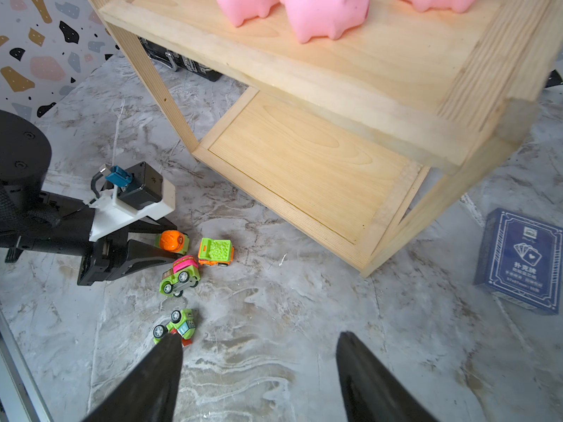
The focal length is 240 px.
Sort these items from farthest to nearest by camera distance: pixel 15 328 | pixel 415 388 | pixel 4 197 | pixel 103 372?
pixel 15 328
pixel 103 372
pixel 415 388
pixel 4 197

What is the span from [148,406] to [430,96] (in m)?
0.159

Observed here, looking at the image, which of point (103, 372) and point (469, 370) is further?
point (103, 372)

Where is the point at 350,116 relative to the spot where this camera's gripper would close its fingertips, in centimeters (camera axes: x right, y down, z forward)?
(4.1, -9.2, 2.2)

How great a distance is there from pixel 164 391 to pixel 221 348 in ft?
0.720

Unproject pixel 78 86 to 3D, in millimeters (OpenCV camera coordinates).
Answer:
(-470, -268, 502)

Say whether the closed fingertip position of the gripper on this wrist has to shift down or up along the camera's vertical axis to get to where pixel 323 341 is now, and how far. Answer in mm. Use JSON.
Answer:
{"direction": "down", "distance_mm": 85}

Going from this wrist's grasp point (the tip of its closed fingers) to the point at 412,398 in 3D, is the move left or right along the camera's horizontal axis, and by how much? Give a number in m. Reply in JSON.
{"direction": "right", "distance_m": 0.042}

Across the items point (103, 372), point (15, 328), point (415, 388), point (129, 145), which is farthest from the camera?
point (129, 145)

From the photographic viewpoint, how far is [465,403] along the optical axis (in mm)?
241

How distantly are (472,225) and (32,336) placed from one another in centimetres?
58.8

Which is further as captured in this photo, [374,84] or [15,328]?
[15,328]

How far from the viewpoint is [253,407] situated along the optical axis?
9.82 inches

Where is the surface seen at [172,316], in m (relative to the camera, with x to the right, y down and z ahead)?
(-0.127, 0.114, 0.264)

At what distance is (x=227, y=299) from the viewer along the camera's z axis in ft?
0.964

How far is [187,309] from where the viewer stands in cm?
27.7

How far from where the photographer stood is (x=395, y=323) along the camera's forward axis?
27.1cm

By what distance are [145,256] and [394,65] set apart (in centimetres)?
27.8

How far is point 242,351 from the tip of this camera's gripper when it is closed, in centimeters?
20.5

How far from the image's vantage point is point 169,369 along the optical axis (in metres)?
0.080

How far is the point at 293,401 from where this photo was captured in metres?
0.249

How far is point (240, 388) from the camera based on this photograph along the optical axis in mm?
256

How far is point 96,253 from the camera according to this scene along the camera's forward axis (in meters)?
0.218

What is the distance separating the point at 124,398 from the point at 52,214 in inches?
9.00

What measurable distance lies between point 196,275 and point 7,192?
0.191 meters

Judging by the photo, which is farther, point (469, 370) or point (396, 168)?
point (396, 168)

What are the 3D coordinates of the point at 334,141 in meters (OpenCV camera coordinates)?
(0.074, -0.093, 0.346)
